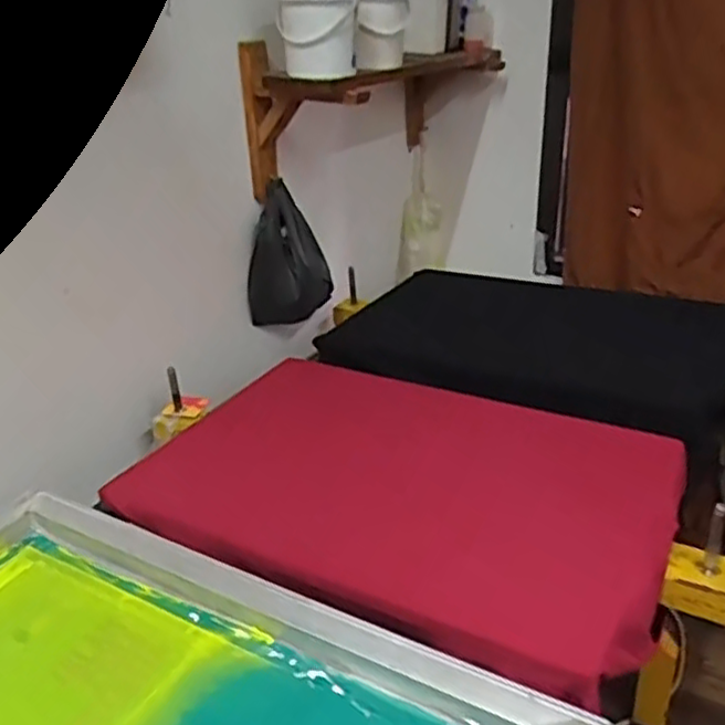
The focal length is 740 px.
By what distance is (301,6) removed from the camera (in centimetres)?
106.4

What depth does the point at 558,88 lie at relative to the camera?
1.533m

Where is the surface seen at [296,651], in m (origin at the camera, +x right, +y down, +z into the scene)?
(-0.058, 0.256, 0.658)

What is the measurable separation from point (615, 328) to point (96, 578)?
38.34 inches

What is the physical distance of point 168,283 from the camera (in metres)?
1.367

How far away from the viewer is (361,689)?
622 mm

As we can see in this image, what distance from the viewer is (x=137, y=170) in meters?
1.286

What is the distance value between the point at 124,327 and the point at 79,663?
792 millimetres

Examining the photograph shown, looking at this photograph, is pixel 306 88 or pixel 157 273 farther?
pixel 157 273

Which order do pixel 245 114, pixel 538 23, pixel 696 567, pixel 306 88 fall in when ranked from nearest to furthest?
pixel 696 567, pixel 306 88, pixel 245 114, pixel 538 23

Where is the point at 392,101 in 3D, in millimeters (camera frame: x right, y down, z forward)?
(65, -558, 1586)

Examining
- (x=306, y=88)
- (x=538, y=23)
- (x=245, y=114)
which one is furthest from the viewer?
(x=538, y=23)

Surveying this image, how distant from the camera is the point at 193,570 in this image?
0.731 m

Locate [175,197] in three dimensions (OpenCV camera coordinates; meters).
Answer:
(-0.334, -0.294, 1.323)

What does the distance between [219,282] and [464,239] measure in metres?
0.693

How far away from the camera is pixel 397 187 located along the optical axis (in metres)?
1.696

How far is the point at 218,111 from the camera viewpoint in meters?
1.269

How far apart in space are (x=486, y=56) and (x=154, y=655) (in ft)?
4.225

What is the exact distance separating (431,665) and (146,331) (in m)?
0.947

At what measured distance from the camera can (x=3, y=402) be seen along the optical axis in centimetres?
129.7

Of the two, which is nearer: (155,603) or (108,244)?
(155,603)

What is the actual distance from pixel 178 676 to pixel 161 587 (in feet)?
0.384
